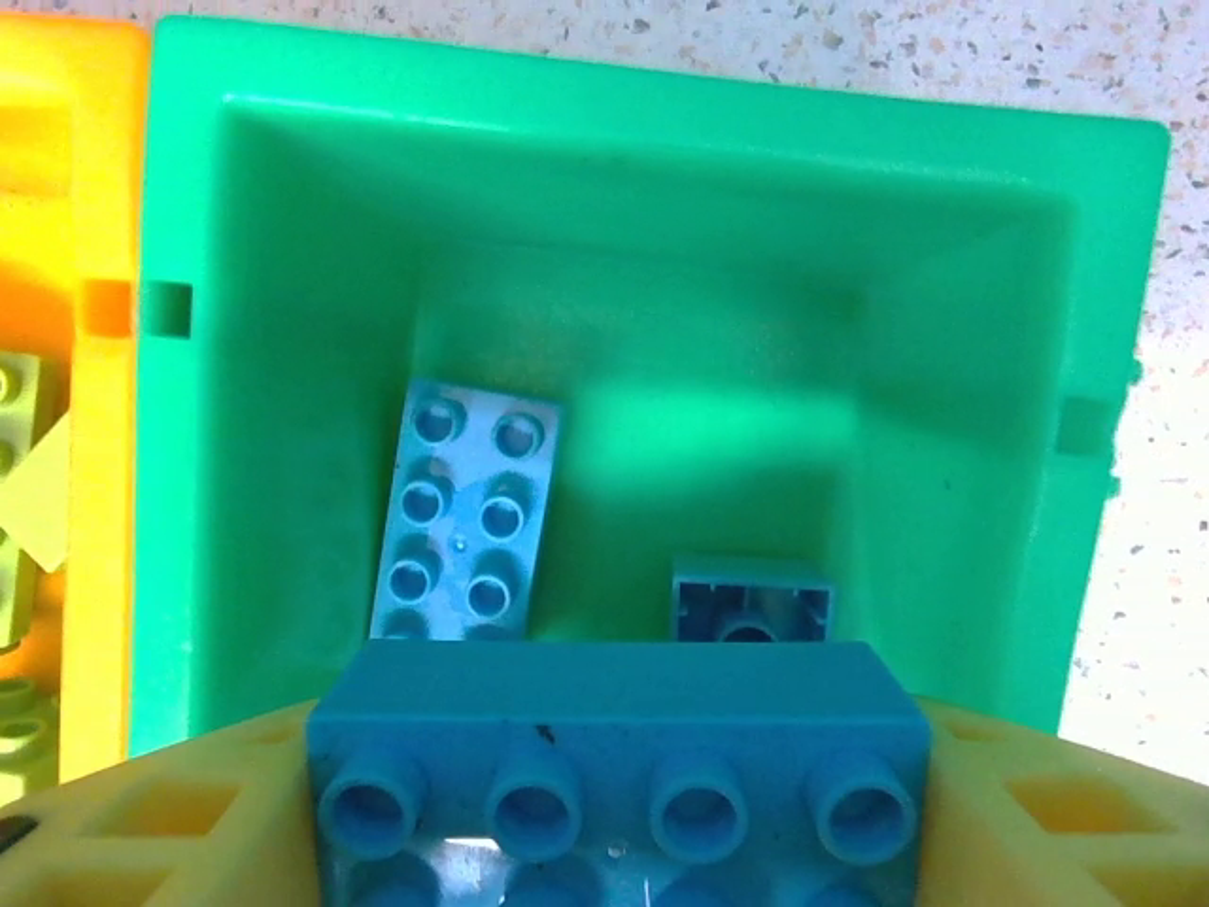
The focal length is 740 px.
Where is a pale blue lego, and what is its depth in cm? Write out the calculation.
Pixel: (465, 511)
Edges: (389, 507), (540, 532)
Span in pixels = √((540 − 389)² + (532 − 507)²) = 153 px
Actual span ≈ 3.1 cm
Depth = focal length × actual span ÷ span in pixels = 740 × 3.1 ÷ 153 = 15.0 cm
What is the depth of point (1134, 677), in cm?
16.7
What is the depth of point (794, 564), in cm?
16.1
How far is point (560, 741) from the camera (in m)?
0.074
